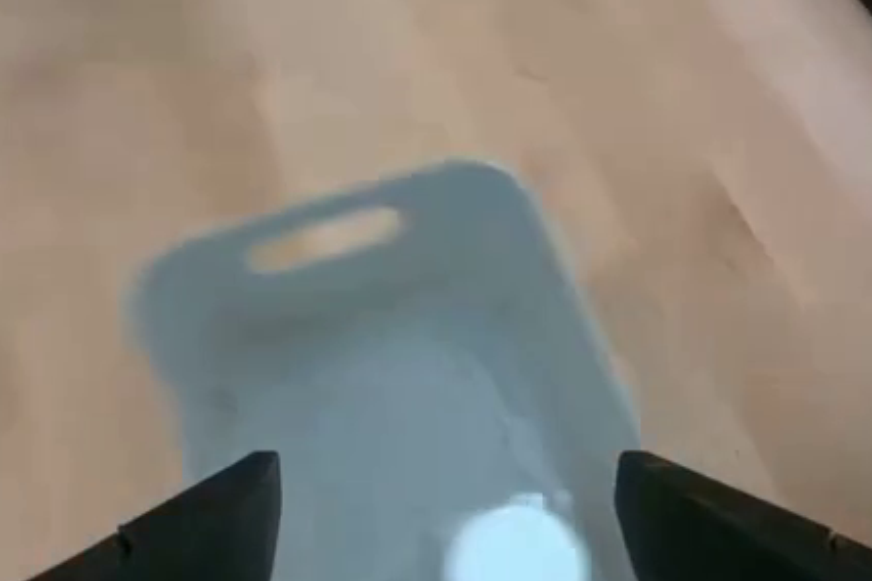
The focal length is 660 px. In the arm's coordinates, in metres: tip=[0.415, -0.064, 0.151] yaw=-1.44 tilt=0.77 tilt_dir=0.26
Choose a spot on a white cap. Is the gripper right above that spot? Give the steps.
White cap: at (516, 575)
Spot straight below the gripper: (460, 567)
Error right in the image ~ 0.020 m
Error up in the image ~ -0.004 m
Image right, in the arm's axes = (cos(yaw), sin(yaw)) = (cos(-1.44), sin(-1.44)) = (0.130, -0.991)
Image up, in the arm's axes = (-sin(yaw), cos(yaw)) = (0.991, 0.130)
Move = error right * image right + error up * image up = 0.020 * (0.130, -0.991) + (-0.004) * (0.991, 0.130) = (-0.001, -0.020) m
New position = tip + move = (0.415, -0.064) + (-0.001, -0.020) = (0.414, -0.084) m
Length of the move = sqrt((-0.001)**2 + (-0.020)**2) = 0.02002 m
Lined up (within 0.02 m)? 0.02002 >= 0.02, so no
